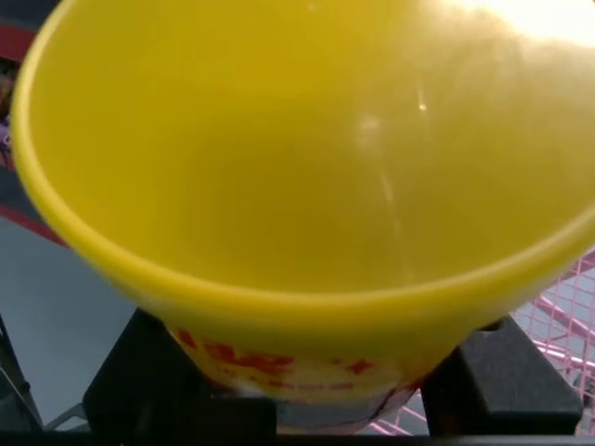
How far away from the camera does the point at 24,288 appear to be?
130.2cm

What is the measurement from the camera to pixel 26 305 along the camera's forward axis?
127.1cm

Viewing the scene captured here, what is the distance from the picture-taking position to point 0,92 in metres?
1.02

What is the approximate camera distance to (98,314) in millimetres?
1233

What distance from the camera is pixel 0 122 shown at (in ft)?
3.23

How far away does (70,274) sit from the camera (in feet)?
4.27

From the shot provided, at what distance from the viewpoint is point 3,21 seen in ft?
1.58

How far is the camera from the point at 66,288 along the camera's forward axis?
128.4 cm

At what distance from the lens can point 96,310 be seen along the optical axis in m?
1.24
